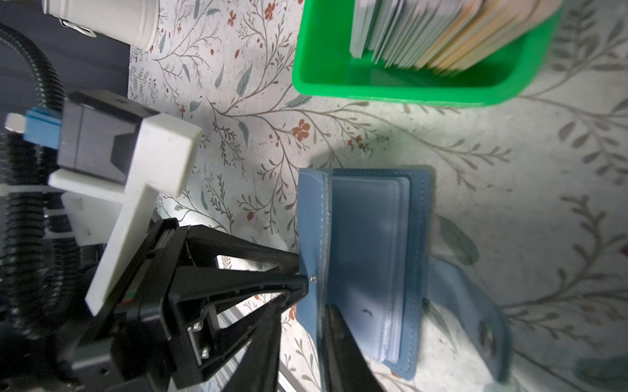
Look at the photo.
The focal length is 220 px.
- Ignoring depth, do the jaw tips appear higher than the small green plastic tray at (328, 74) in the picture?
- No
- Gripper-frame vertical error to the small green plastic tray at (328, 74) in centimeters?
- Up 9 cm
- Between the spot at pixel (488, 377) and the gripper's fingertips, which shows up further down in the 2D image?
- The spot at pixel (488, 377)
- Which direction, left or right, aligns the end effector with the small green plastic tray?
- Right
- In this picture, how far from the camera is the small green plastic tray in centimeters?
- ~13 cm
